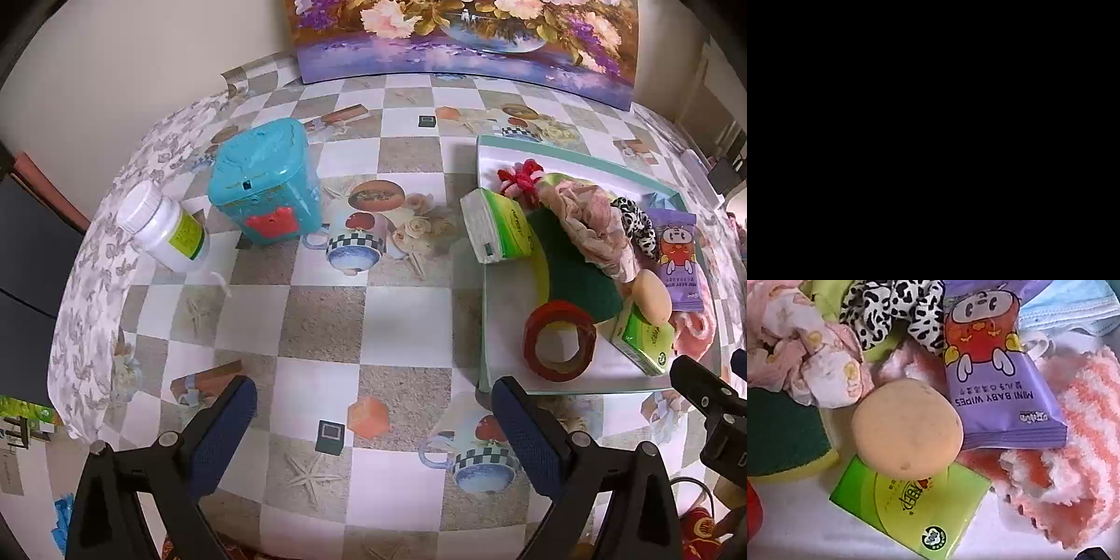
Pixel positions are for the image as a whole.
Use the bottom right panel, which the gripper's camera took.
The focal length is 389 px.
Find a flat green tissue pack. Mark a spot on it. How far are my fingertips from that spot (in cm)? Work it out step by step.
Where the fingertips would meet: at (909, 541), depth: about 12.9 cm
Flat green tissue pack: at (910, 502), depth: about 17.6 cm
Ahead = object depth - fingertip depth = 17.6 - 12.9 = 4.7 cm
Right of the fingertips: about 0.0 cm
Down from the fingertips: about -0.5 cm
Distance = sqrt(ahead^2 + right^2 + down^2) = sqrt(4.7^2 + 0.0^2 + (-0.5)^2) = 4.7 cm
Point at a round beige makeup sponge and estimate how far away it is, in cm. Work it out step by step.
Position in the image: (906, 435)
Edge pixels: (855, 447), (957, 415)
Size in the image = sqrt((957 - 855)^2 + (447 - 415)^2) = 107 px
Real size: about 4.9 cm
Depth = focal length * real size / size in the image = 389 * 4.9 / 107 = 17.8 cm
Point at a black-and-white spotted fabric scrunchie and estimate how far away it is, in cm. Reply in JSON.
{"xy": [894, 302], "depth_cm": 18.9}
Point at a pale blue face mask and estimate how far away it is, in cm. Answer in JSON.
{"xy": [1071, 299], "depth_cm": 21.2}
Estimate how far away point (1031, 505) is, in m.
0.192
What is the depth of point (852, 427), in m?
0.175
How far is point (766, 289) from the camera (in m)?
0.168
